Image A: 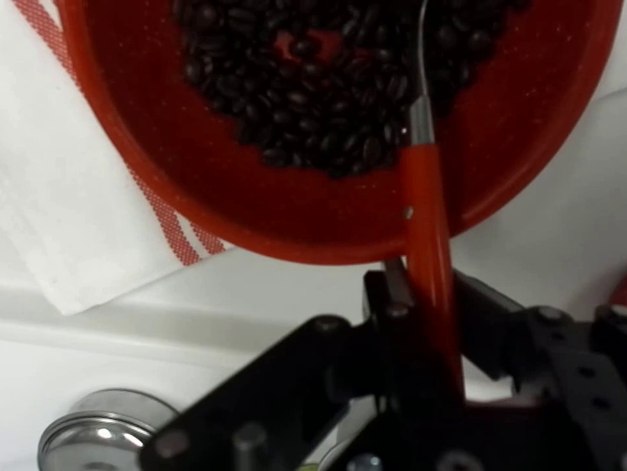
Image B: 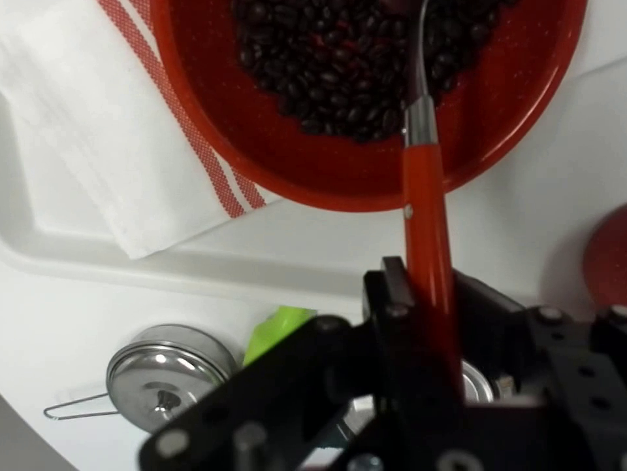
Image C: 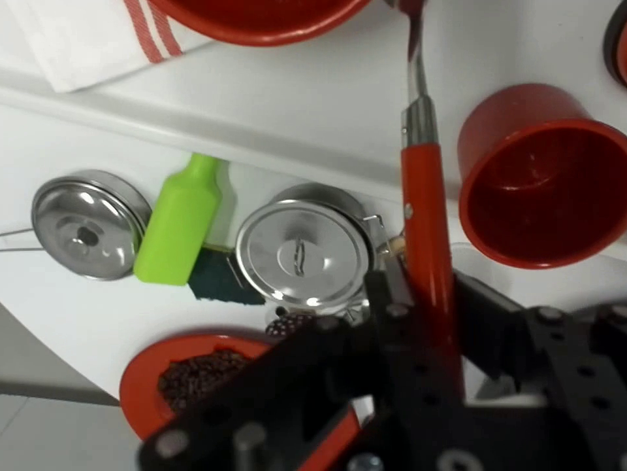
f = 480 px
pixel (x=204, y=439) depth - 8 cm
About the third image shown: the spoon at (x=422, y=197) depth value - 15 cm
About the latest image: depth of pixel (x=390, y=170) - 33 cm
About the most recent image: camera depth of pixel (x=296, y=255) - 34 cm
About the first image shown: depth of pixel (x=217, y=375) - 28 cm
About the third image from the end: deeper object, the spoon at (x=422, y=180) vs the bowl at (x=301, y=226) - the bowl
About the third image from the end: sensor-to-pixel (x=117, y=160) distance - 22 cm
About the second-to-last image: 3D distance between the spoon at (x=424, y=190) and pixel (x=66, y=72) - 21 cm
